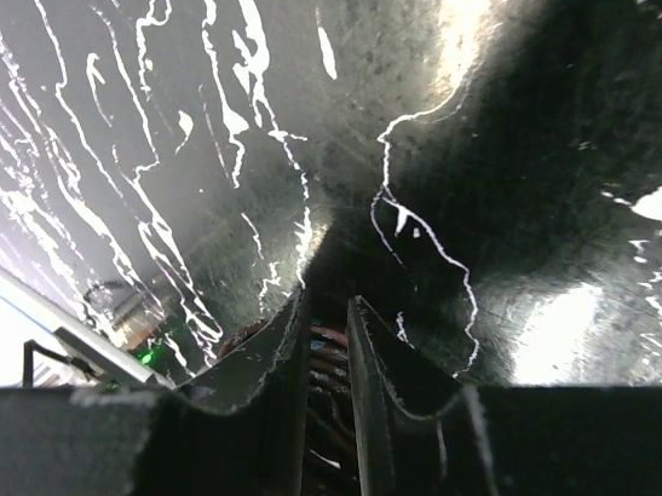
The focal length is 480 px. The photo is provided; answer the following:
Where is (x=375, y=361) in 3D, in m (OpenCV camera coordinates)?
(0.009, 0.022, 0.092)

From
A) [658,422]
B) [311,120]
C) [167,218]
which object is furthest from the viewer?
[167,218]

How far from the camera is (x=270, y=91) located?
0.113 metres

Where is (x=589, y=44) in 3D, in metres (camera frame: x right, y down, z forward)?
(0.039, -0.031, 0.070)

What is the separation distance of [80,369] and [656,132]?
496 mm

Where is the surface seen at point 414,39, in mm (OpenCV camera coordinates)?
(15, -38, 85)

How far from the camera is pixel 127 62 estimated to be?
0.136m

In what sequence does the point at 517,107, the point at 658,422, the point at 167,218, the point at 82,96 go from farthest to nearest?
1. the point at 167,218
2. the point at 82,96
3. the point at 517,107
4. the point at 658,422

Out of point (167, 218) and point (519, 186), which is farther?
point (167, 218)

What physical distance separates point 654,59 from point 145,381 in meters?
0.417

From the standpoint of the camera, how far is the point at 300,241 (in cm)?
14.5

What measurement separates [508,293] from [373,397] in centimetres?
5.4

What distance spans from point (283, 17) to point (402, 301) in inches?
3.18

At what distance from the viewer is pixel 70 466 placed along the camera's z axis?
3.1cm

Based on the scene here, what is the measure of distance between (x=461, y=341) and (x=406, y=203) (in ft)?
0.154

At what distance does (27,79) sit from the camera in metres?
0.176

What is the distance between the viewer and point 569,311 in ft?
0.346

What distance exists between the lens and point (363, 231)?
0.127 m

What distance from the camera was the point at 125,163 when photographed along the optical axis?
0.176m

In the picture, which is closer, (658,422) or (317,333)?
(658,422)

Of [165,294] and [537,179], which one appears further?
[165,294]

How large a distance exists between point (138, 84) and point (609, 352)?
0.144 metres

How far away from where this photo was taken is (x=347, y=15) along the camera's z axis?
89 mm
